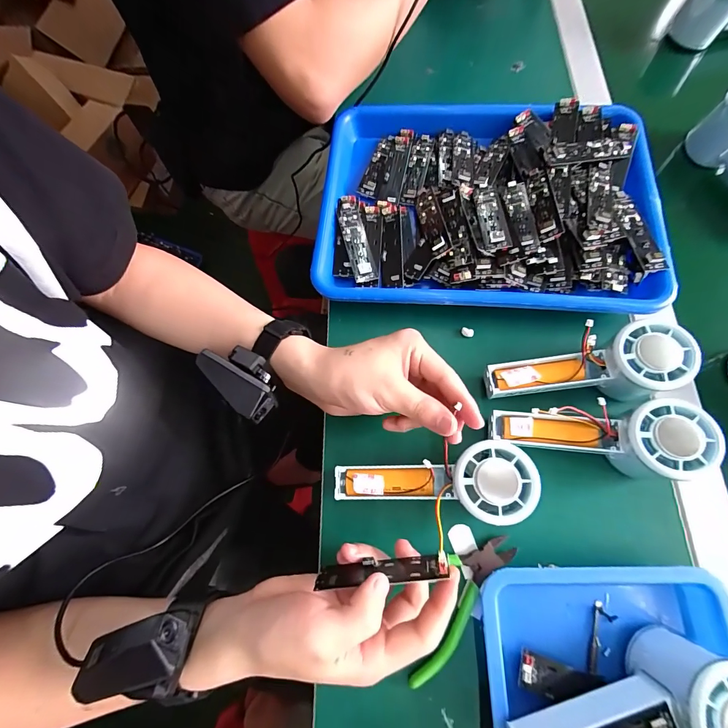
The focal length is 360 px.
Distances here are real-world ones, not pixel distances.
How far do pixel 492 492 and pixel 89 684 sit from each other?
278mm

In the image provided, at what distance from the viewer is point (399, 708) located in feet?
0.87

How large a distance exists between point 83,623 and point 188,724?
122.2 cm

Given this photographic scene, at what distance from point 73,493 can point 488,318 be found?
36.7 centimetres

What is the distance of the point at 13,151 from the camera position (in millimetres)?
232

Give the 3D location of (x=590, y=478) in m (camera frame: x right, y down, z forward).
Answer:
(0.195, 0.099, 0.307)

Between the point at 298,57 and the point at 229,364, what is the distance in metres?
0.31

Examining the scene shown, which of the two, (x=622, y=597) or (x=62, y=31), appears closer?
(x=622, y=597)

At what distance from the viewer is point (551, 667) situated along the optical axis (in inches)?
10.07

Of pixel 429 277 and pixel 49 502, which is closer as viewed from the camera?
pixel 49 502

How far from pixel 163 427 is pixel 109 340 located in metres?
0.09

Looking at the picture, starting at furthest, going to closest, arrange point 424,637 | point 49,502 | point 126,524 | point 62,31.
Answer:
point 62,31, point 126,524, point 49,502, point 424,637

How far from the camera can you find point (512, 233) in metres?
0.34

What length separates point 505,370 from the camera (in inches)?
12.27

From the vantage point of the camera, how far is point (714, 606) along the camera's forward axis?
10.11 inches

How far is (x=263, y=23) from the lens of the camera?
0.32m

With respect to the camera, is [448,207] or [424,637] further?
[448,207]

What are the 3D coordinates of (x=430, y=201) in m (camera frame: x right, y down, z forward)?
(0.070, -0.171, 0.374)

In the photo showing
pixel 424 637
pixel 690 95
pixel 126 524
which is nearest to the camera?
pixel 424 637

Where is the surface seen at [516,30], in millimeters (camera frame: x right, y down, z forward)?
(240, -526, 560)

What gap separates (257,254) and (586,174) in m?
0.68

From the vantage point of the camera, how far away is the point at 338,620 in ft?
0.67

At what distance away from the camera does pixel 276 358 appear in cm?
28.8
